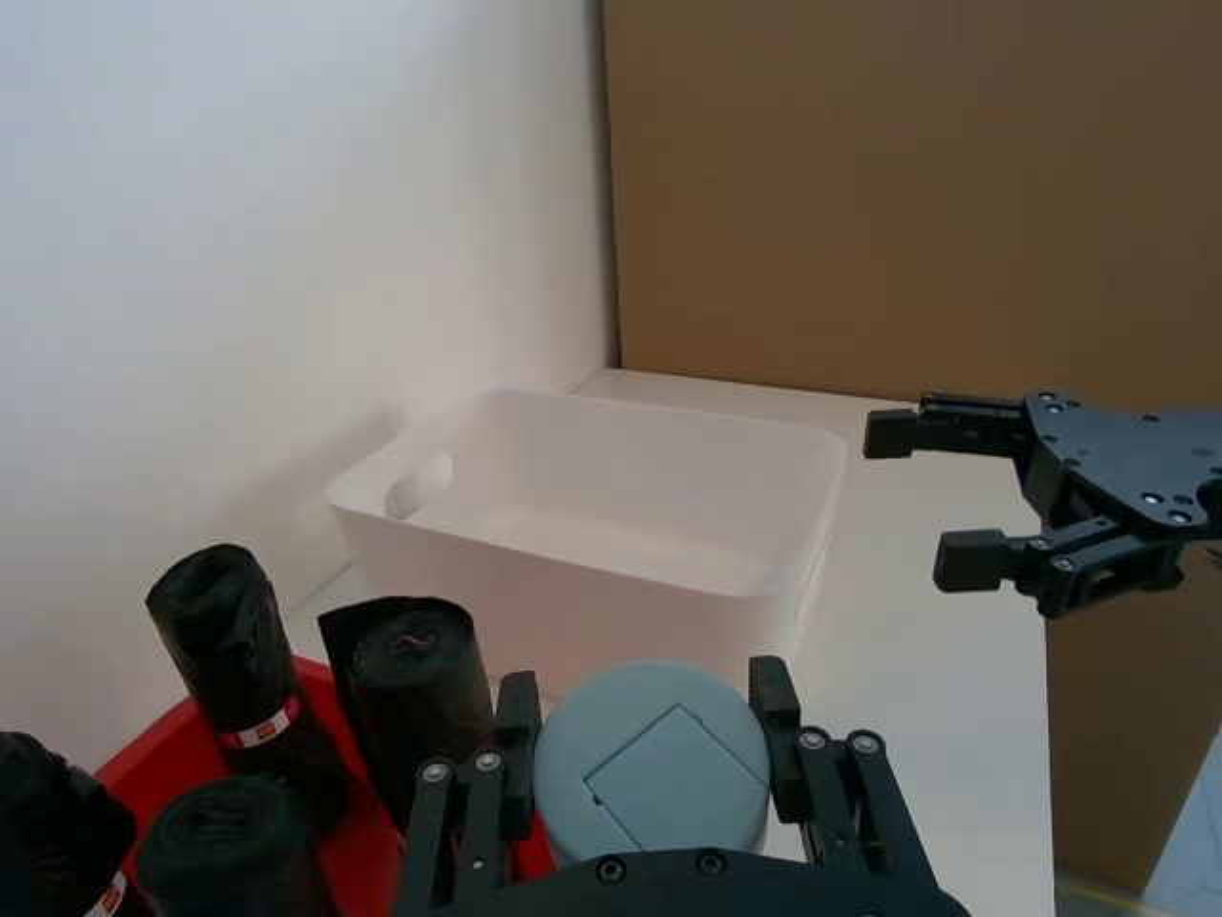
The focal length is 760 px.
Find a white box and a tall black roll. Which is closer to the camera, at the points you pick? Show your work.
White box: pixel (604, 533), depth: about 60.9 cm
Tall black roll: pixel (405, 654), depth: about 26.4 cm
Depths: 26.4 < 60.9
Closer: tall black roll
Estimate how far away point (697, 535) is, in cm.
58.3
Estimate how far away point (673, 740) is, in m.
0.162
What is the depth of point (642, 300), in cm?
88.7
